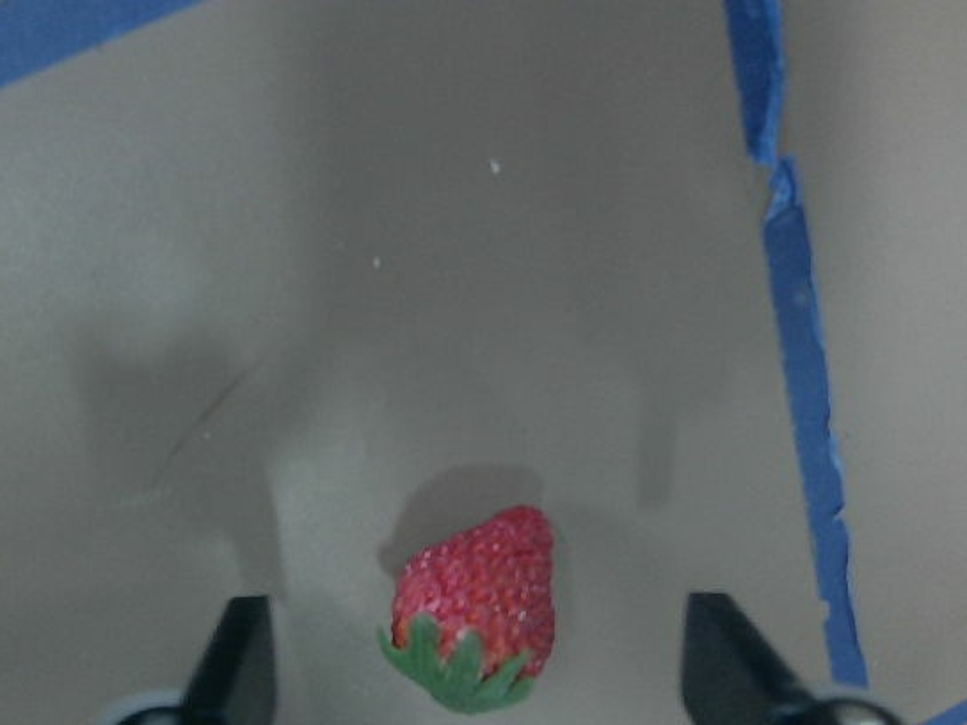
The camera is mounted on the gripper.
Q1. Guess how far the strawberry is from the lens. In centimeters, please.
A1. Approx. 16.1 centimetres

Q2. Please check if the strawberry's width goes beyond 6.6 centimetres.
A2. Nope

